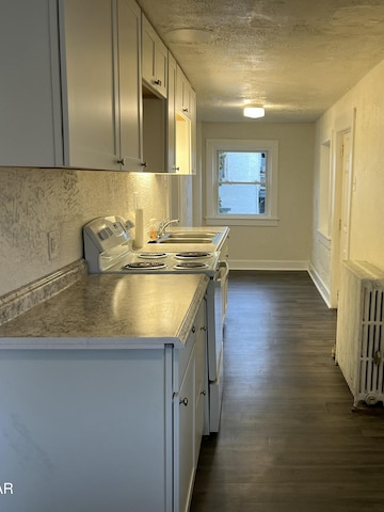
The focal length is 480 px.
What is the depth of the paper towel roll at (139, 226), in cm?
343.0
